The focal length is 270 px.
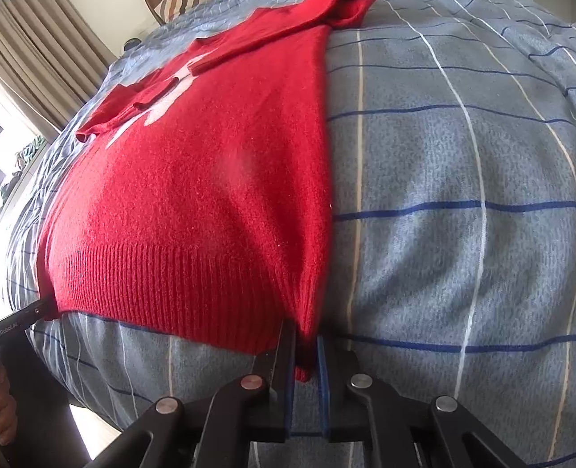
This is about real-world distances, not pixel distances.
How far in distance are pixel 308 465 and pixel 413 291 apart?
8.8cm

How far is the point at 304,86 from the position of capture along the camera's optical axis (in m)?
0.131

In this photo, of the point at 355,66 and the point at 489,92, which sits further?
the point at 355,66

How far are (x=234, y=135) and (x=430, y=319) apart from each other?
0.120m

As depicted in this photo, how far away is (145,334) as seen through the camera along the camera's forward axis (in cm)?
12.7

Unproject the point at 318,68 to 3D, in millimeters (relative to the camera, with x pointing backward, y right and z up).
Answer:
(-141, 16, 99)

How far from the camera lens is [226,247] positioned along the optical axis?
11.1cm

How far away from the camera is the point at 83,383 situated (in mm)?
165

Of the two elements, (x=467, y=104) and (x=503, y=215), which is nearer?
(x=503, y=215)

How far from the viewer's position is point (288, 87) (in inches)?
5.44

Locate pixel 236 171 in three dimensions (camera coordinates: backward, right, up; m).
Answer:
(-0.121, -0.023, 0.028)

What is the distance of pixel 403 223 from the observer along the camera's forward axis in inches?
3.46

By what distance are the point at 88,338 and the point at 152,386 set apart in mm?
86

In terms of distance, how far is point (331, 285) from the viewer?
97mm

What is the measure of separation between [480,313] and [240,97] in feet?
0.535

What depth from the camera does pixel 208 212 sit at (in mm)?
119

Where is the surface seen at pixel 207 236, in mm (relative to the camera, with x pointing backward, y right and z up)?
(-115, -35, -1)

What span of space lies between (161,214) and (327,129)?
0.294 feet

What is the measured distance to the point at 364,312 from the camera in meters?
0.088

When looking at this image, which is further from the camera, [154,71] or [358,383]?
[154,71]

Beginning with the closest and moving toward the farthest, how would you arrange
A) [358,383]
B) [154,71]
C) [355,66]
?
[358,383]
[355,66]
[154,71]

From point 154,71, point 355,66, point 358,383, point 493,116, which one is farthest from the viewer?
point 154,71

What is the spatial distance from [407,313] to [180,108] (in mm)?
194
